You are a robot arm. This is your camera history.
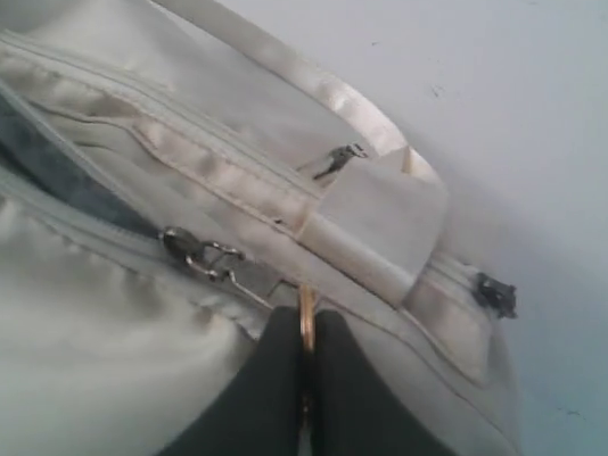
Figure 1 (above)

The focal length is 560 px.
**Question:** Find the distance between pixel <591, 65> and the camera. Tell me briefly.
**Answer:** Estimated at 329 mm.

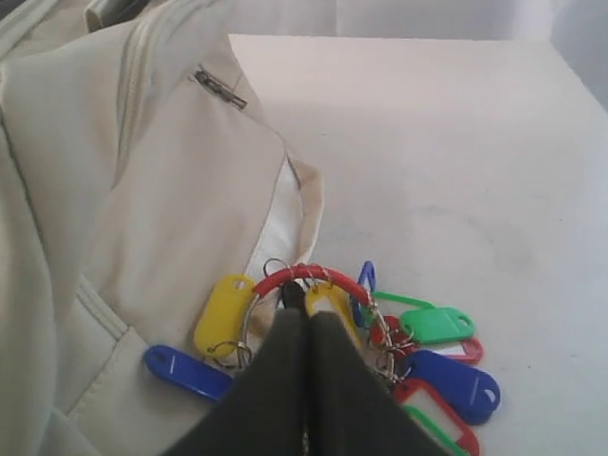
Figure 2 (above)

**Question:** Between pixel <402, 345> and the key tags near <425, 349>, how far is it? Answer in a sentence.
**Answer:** I get 13 mm.

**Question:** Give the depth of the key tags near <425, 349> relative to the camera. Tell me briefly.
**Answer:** About 304 mm.

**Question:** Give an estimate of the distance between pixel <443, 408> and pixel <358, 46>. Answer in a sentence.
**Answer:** I'd say 498 mm.

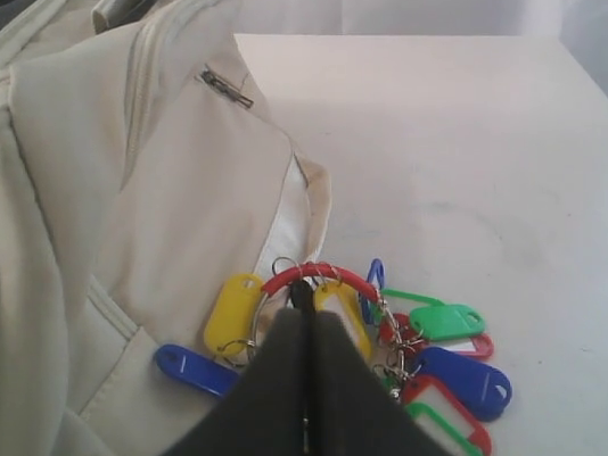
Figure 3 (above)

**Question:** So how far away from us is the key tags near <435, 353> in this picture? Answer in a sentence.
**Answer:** The camera is 296 mm from the key tags near <435, 353>.

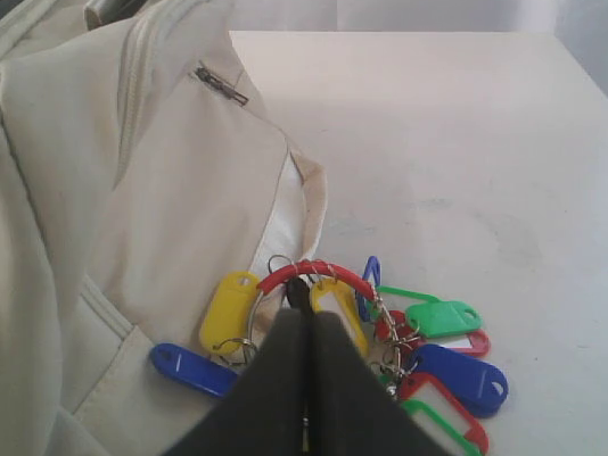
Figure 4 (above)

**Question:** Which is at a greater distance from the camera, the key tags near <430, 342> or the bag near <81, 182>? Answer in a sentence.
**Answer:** The key tags are the farther one.

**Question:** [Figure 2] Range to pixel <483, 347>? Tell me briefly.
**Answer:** 323 mm from the camera.

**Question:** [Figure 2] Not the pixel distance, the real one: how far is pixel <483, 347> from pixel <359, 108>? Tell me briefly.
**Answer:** 296 mm or so.

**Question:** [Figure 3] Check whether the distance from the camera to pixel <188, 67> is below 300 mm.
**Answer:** yes

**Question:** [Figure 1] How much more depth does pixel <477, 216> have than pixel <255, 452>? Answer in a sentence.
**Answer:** Depth difference is 257 mm.

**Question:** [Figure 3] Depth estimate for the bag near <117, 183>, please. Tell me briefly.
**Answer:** Close to 211 mm.

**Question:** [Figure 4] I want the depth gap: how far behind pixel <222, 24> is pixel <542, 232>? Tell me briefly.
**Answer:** Around 107 mm, I think.

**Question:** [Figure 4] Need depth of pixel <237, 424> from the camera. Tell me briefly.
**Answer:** Approximately 75 mm.

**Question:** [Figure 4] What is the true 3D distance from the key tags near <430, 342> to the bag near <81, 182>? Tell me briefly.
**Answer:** Approximately 196 mm.

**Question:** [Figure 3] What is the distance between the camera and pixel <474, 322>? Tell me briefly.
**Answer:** 322 mm or so.

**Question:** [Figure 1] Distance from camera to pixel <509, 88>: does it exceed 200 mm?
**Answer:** yes

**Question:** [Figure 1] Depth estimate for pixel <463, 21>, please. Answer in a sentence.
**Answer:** It's about 337 mm away.

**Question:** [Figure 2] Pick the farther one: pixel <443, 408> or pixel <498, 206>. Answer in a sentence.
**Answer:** The farther one is pixel <498, 206>.

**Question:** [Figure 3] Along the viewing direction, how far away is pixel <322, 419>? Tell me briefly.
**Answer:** Somewhere near 81 mm.

